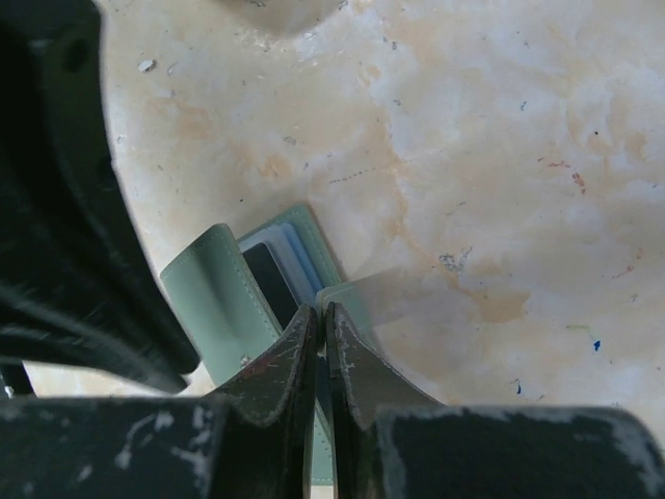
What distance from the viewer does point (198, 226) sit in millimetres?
221

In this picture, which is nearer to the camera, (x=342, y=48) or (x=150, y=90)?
(x=342, y=48)

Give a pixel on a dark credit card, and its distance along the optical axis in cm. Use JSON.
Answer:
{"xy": [270, 288], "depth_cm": 19.3}

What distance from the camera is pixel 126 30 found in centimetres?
22.0

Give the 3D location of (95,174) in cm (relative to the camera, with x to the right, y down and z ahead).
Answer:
(-5.9, -1.9, 11.2)

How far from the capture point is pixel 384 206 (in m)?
0.189

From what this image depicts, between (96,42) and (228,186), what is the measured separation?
0.118 meters

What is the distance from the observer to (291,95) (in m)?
0.196

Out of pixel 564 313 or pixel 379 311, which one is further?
pixel 379 311

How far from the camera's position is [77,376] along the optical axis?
10.34 inches

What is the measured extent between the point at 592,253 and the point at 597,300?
0.018 metres

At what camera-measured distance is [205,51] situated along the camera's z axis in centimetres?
20.7

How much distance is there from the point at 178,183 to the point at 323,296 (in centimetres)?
9.5

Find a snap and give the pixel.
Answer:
[244, 360]

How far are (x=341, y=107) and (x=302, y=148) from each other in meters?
0.024

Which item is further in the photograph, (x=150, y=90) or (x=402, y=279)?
(x=150, y=90)

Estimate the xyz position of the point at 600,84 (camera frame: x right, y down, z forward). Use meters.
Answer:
(0.095, -0.059, 0.158)

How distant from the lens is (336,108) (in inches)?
7.51

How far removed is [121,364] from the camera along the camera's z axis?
14.7cm
